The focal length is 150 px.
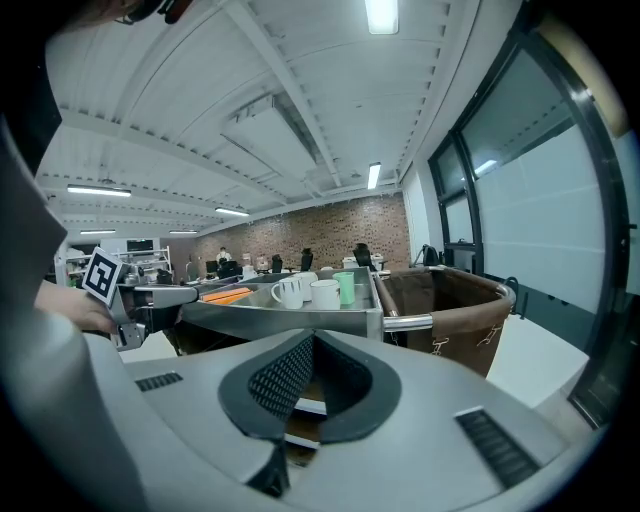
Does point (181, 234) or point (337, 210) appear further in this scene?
point (181, 234)

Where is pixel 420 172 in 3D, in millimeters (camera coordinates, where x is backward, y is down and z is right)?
(-2366, -1596, 2019)

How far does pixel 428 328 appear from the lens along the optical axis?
0.196m

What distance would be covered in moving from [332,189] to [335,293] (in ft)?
13.316

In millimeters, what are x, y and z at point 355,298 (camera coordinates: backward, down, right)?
(-492, 146, 134)

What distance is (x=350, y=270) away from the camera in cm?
65.6

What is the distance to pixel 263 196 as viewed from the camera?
4.161m

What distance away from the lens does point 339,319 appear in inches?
9.34

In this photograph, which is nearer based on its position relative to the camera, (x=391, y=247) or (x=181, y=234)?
(x=391, y=247)

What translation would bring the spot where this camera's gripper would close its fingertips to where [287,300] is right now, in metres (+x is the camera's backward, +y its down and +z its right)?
(-0.349, 0.088, -0.081)

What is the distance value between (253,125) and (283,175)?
1.397m

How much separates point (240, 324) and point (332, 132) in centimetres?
264.6

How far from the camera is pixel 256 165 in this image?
258.2 centimetres

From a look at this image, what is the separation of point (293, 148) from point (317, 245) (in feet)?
9.729

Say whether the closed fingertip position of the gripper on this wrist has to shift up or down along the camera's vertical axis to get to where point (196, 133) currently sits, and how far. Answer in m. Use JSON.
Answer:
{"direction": "up", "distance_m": 1.690}

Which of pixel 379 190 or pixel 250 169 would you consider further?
pixel 379 190

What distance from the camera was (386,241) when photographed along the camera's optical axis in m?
3.923

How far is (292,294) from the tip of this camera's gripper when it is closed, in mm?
359

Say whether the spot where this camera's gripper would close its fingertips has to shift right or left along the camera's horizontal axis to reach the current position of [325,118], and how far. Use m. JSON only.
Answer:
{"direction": "right", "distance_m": 0.140}

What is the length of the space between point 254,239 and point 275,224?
100.5 cm

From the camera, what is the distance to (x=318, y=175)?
3.275m

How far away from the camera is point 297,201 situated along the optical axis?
4603 mm

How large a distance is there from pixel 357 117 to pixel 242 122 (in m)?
1.510

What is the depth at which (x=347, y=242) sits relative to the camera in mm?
4244

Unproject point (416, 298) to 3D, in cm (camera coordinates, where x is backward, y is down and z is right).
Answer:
(-56.3, 18.4, 42.9)

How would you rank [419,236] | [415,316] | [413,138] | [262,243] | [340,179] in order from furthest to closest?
[262,243] → [340,179] → [419,236] → [413,138] → [415,316]

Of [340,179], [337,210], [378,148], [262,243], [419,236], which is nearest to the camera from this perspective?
[378,148]
